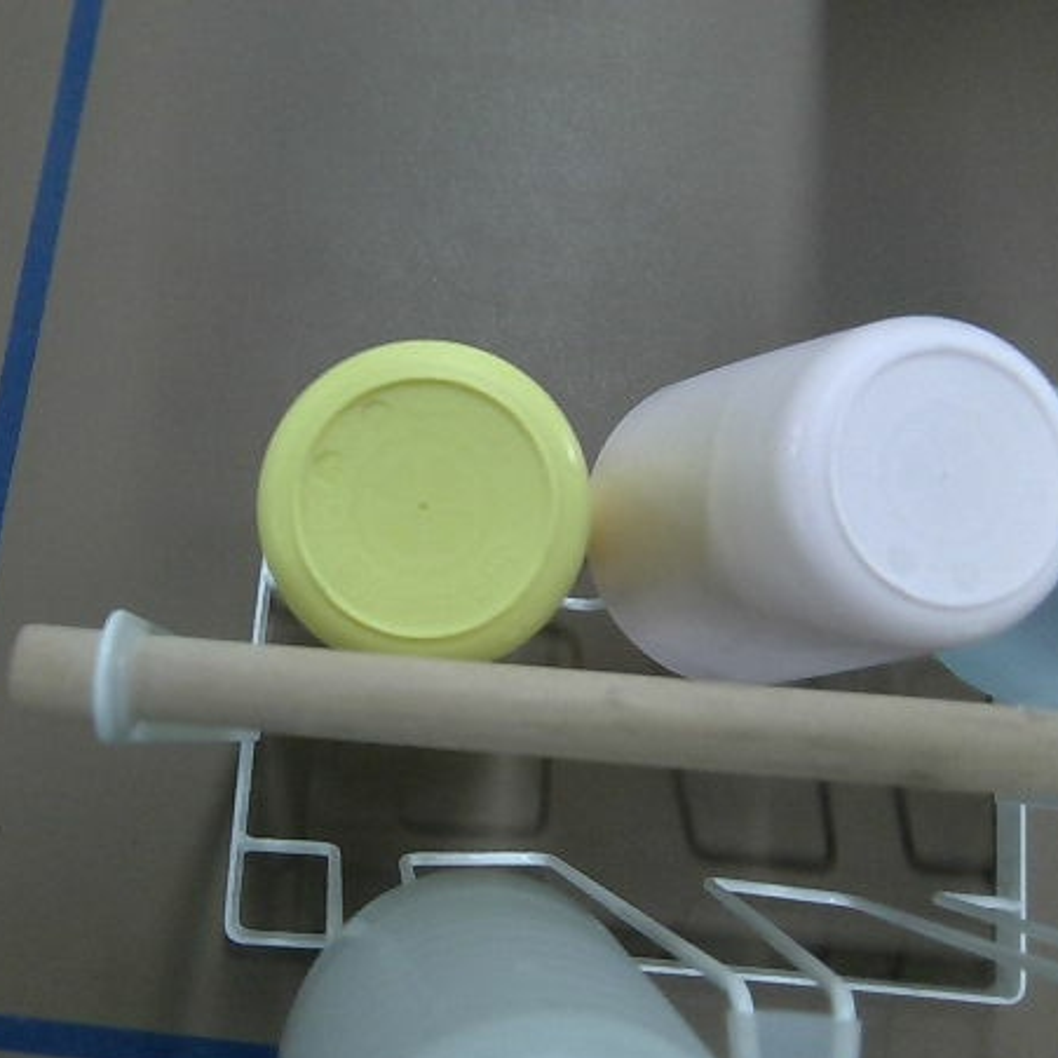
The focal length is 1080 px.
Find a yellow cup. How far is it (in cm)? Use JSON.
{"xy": [425, 479], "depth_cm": 18.3}
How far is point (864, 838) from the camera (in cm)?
32.9
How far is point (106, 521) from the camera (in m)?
0.34
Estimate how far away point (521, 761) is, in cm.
33.1
